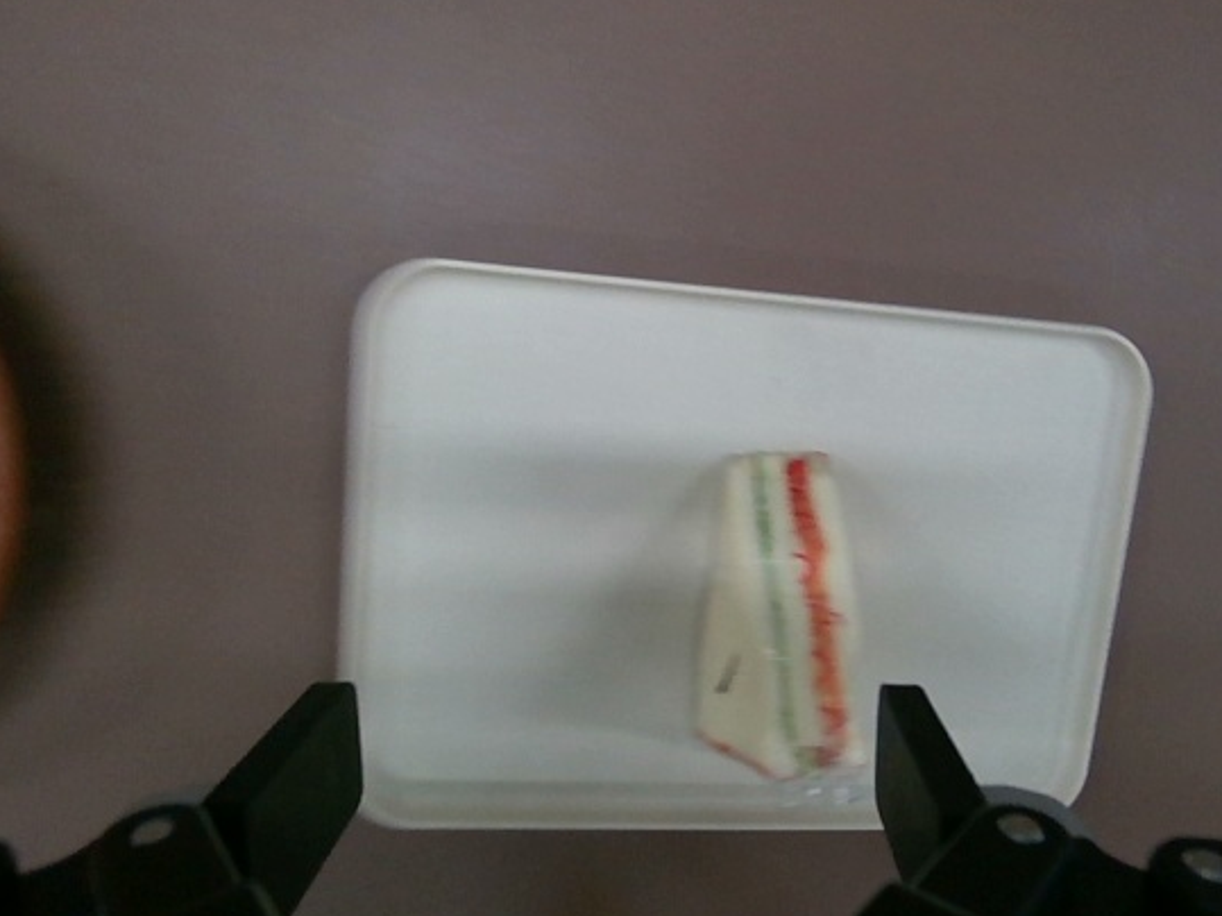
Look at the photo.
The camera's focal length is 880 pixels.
<question>For a two-finger grasp, how wide is the tray?
a) 269 millimetres b) 165 millimetres</question>
<answer>a) 269 millimetres</answer>
<question>How long do you think the tray is?
a) 92 millimetres b) 391 millimetres c) 190 millimetres d) 806 millimetres</question>
<answer>b) 391 millimetres</answer>
